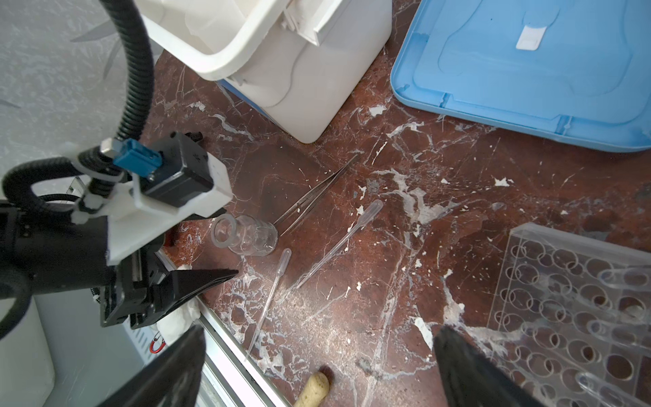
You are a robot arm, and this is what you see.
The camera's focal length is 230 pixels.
Q: Distance check: which is closer to the gripper's fingertips, the white bin at <295, 53> or the blue lid?
A: white bin
Q: Seen in the photo, is the plastic pipette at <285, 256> positioned left or right of the blue lid?
A: left
Q: Starting from the white bin at <295, 53>, which way in the image do you go to reach the plastic pipette: up or down?
A: down
Q: With the camera as the reference point, is the white bin at <295, 53> farther or closer than the plastic pipette?
A: closer
